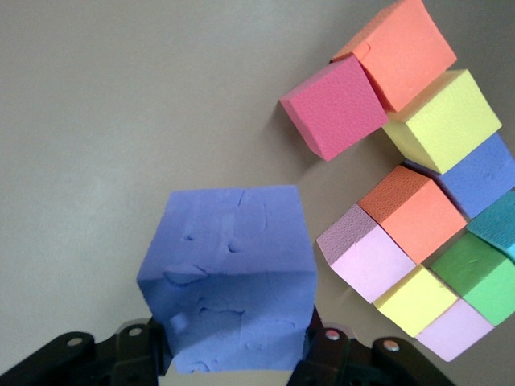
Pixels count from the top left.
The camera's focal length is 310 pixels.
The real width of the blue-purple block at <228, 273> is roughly 6 centimetres.
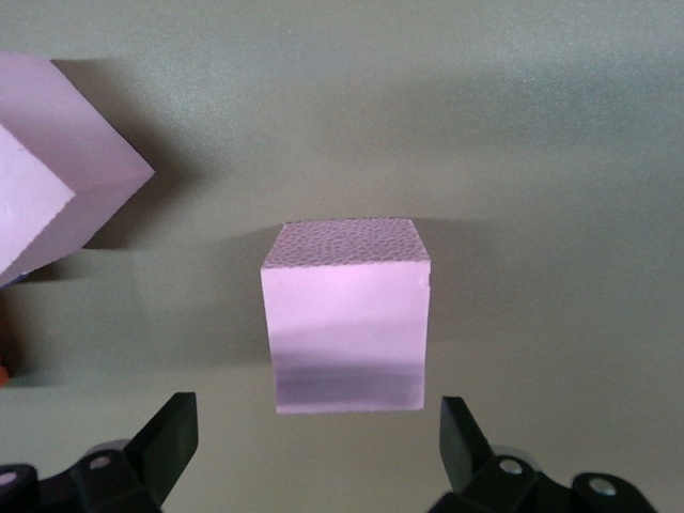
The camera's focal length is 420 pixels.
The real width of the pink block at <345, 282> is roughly 6 centimetres.
